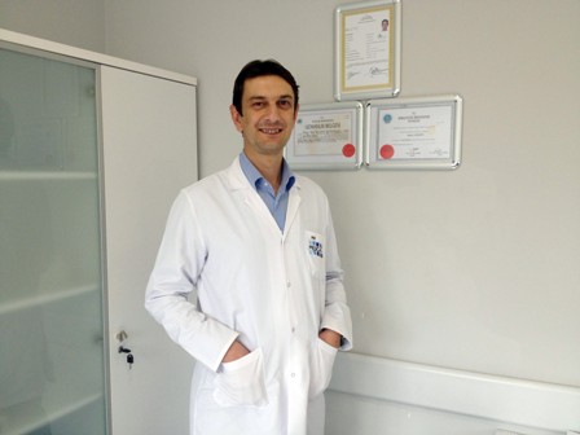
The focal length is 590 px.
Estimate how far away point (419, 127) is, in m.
1.98
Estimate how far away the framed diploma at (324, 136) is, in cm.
214.3
